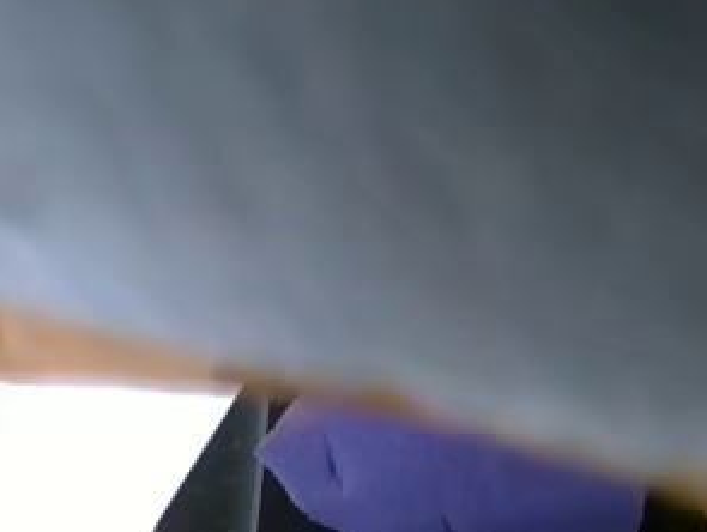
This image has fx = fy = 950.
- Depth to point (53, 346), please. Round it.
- Approximately 7 cm.
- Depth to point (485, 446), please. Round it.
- Approximately 7 cm.
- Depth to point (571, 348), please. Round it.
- Approximately 6 cm.
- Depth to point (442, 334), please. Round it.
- Approximately 6 cm.
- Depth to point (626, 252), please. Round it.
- Approximately 6 cm.
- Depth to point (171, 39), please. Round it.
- Approximately 6 cm.
